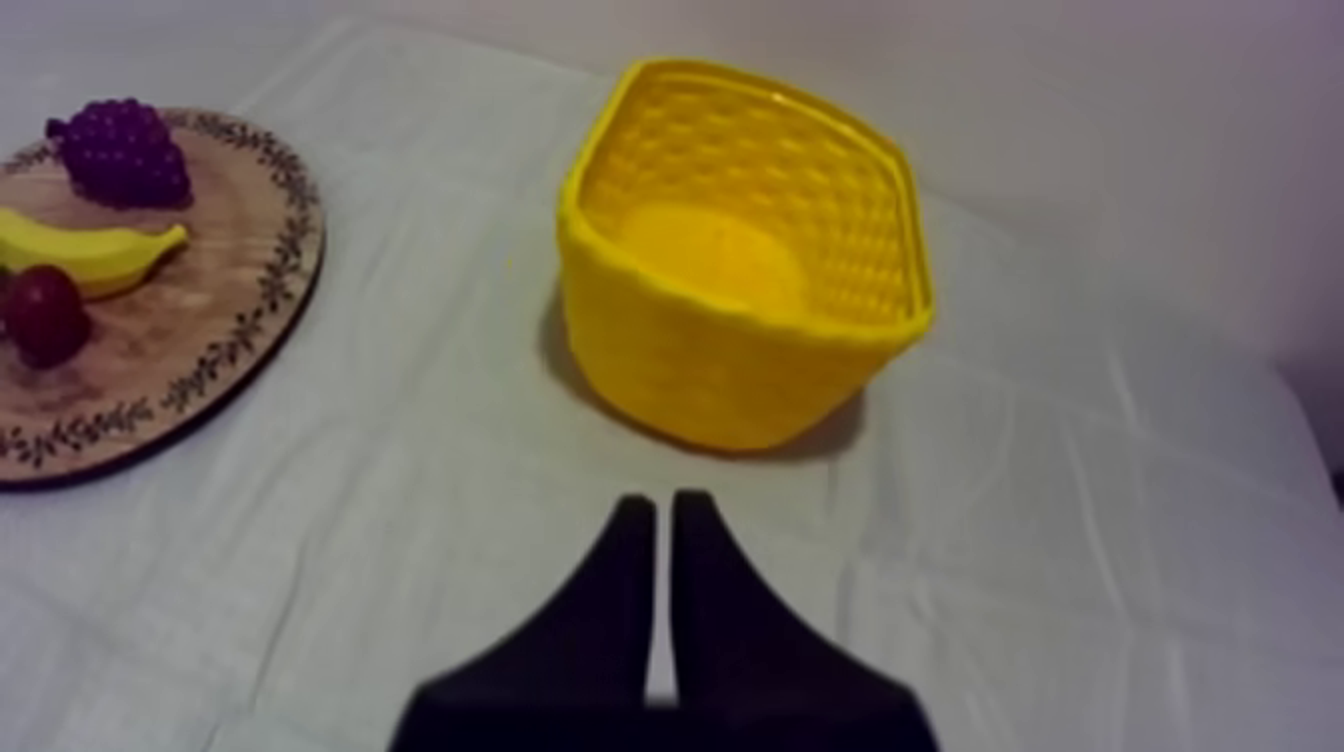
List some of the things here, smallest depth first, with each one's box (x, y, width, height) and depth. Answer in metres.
1. yellow banana: [0, 208, 188, 92], 0.326 m
2. round wooden board: [0, 110, 324, 378], 0.329 m
3. purple grape bunch: [46, 98, 146, 110], 0.361 m
4. yellow basket: [558, 60, 376, 390], 0.499 m

